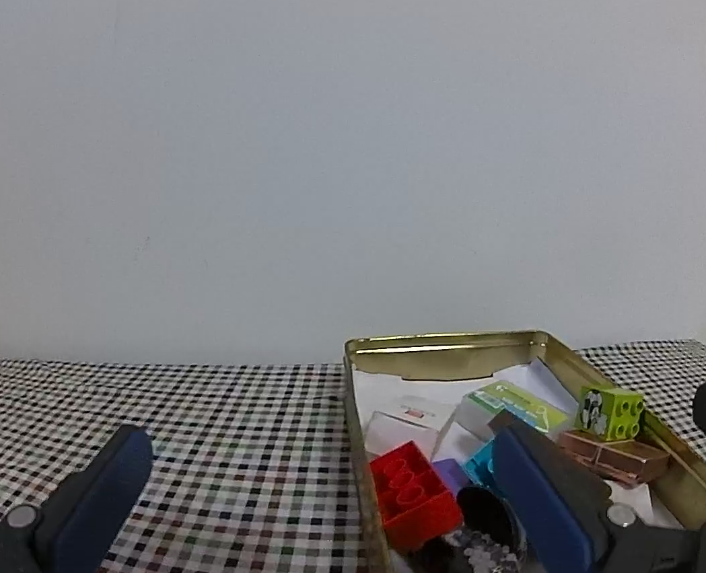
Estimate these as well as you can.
1. In this picture, how far from the camera is pixel (553, 276)? Report lengths in inches. Tell me briefly.
That's 16.4 inches.
2. In this picture, how far from the camera is pixel (46, 244)? Report lengths in inches. Tell me briefly.
That's 14.4 inches.
3. In this picture, how far from the camera is pixel (503, 291)? Report lengths in inches. Tell me briefly.
That's 16.4 inches.
4. In this picture, how far from the camera is pixel (112, 551)? Report lengths in inches. Tell me briefly.
That's 6.5 inches.
5. In this picture, how far from the camera is pixel (227, 296)? Report lengths in inches. Tell me briefly.
That's 15.6 inches.
6. In this picture, how far from the camera is pixel (103, 24)? Report lengths in inches. Tell me briefly.
That's 11.9 inches.
